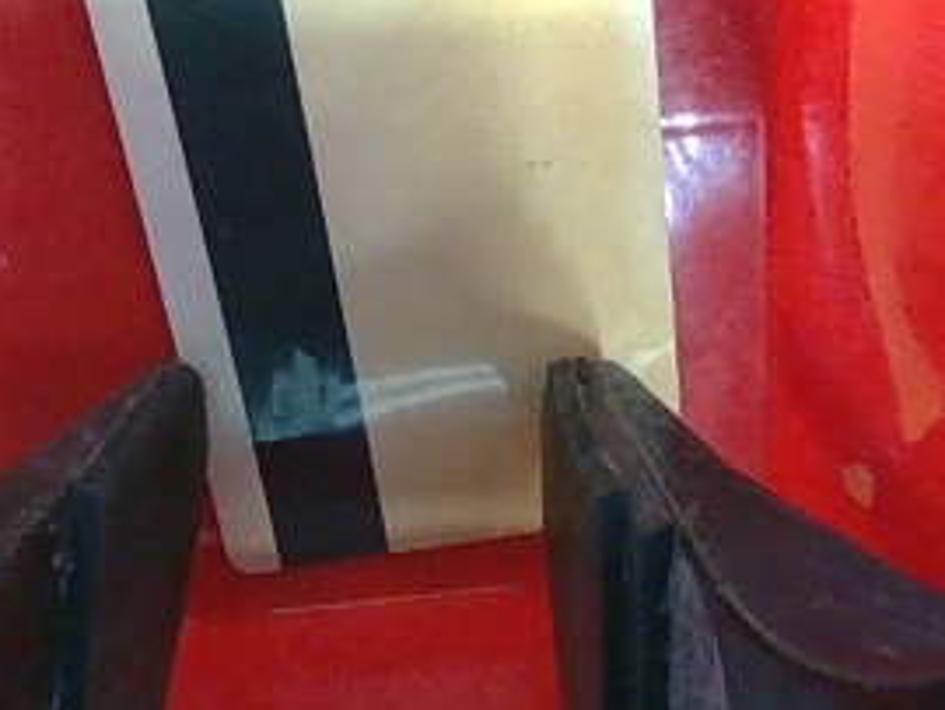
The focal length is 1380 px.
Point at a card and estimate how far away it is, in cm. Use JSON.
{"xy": [376, 5], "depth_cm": 13.2}
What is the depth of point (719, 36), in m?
0.141
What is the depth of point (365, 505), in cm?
15.3
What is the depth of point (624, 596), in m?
0.105
